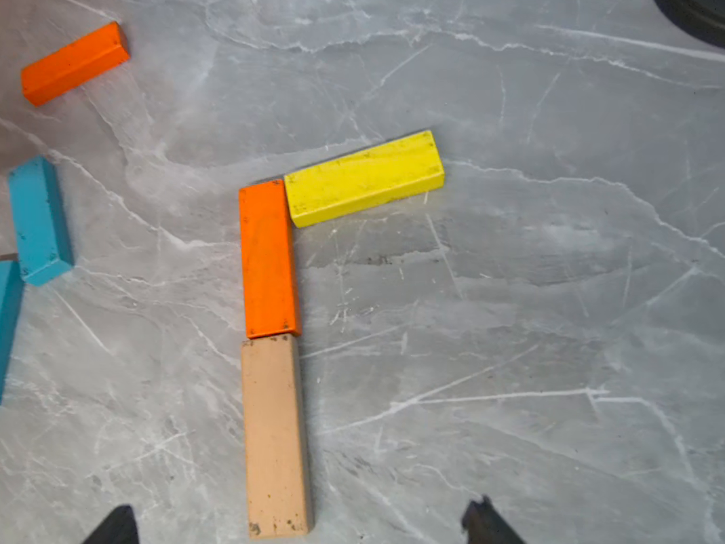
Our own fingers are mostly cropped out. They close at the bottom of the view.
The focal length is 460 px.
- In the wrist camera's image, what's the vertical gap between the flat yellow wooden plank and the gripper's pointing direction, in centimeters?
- up: 1.4 centimetres
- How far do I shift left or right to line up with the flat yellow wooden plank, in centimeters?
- right: 3.3 centimetres
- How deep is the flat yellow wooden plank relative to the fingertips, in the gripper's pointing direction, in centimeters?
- 19.9 centimetres
